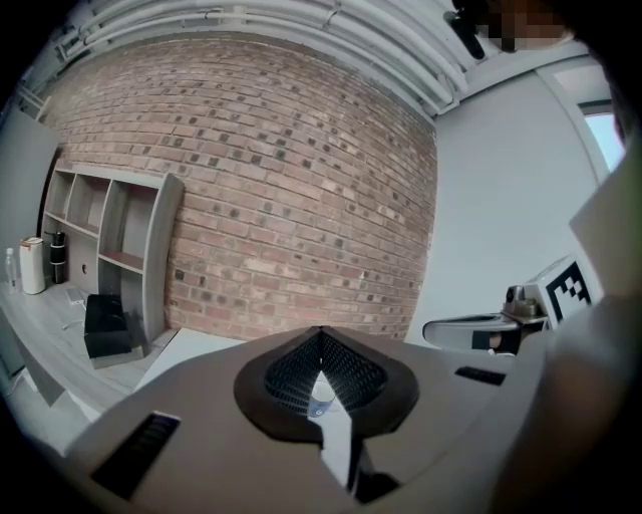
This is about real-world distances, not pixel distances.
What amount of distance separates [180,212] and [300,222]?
475 mm

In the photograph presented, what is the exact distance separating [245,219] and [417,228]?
0.95m

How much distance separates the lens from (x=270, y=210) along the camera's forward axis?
1.827 ft

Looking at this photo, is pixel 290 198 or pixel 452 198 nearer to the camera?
pixel 290 198

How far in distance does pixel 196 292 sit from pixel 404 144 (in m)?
1.37

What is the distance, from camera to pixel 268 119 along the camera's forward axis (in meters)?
0.51

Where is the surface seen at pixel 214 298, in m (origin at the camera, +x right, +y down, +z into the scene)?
(-0.411, 0.170, 0.512)

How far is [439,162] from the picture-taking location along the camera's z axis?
2.916 feet

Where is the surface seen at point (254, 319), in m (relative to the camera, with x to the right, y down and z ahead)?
(-0.269, 0.267, 0.571)

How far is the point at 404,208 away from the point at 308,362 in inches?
36.77

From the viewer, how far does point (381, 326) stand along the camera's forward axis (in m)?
0.81

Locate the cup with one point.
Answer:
(321,398)

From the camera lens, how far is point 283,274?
23.48 inches

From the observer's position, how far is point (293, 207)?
0.59 meters

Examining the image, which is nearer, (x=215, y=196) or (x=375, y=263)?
(x=215, y=196)

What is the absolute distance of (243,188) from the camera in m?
0.51

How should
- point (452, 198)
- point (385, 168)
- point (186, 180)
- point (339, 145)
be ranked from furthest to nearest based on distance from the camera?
point (452, 198) → point (385, 168) → point (339, 145) → point (186, 180)

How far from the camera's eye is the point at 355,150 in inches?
25.86
